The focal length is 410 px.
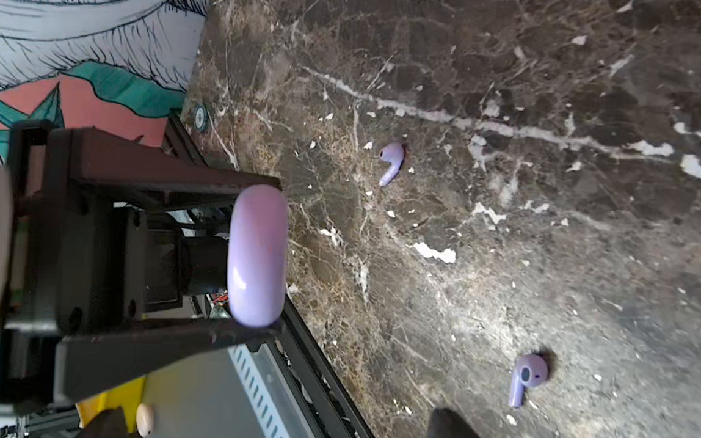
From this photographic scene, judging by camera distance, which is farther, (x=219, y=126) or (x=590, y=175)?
(x=219, y=126)

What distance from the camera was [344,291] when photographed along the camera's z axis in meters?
0.35

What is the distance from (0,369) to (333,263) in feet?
0.85

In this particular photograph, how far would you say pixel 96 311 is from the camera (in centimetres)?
15.6

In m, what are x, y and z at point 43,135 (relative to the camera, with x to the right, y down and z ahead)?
(-0.122, -0.031, 0.141)

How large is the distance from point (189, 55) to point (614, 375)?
0.63m

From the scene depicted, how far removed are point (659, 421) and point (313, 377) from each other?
240 millimetres

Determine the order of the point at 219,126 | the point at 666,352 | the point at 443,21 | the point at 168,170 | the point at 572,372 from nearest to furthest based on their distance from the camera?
the point at 168,170, the point at 666,352, the point at 572,372, the point at 443,21, the point at 219,126

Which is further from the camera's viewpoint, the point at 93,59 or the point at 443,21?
the point at 93,59

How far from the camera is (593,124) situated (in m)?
0.23

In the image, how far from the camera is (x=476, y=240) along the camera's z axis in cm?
27.2

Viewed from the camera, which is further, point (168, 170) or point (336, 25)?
point (336, 25)

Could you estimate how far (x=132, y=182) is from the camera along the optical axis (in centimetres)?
14.3

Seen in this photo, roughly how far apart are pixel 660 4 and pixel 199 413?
0.59 metres

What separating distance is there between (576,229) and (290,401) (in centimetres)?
28.8

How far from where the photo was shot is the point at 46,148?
0.14 meters

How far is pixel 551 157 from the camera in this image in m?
0.24

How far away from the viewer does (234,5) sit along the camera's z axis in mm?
490

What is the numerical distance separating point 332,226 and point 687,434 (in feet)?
0.76

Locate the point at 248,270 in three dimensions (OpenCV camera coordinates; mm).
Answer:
(-36, 16, 137)

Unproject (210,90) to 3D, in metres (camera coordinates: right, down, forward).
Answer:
(-0.196, -0.166, 0.534)

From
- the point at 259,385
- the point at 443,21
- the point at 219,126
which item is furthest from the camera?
the point at 219,126

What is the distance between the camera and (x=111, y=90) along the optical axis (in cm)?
56.6
